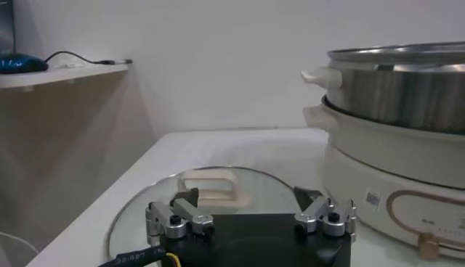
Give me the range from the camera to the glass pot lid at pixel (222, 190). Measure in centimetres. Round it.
about 34cm
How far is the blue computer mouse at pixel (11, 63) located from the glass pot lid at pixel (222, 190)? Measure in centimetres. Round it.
about 49cm
